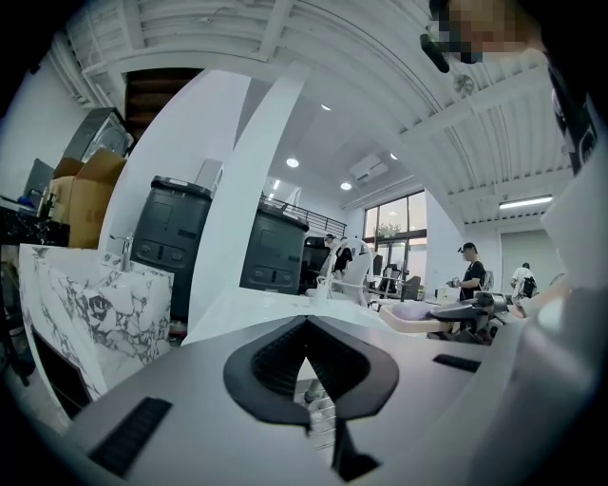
Is the surface at x=433, y=270 nearer to the point the photo was taken from than the surface at x=332, y=166? Return a boolean. -> true
How far into the scene is the surface at x=305, y=203, counting from the camera? -> 21.6 feet
Q: distance between the surface at x=331, y=137 and the surface at x=332, y=166? -> 4.8 feet
Give me the depth of the surface at x=331, y=137. -> 14.3 feet
Depth check: which is nearer the camera, the surface at x=407, y=244 or the surface at x=266, y=277? -> the surface at x=266, y=277
Estimate the distance between the camera and the surface at x=390, y=173. -> 16.8 feet
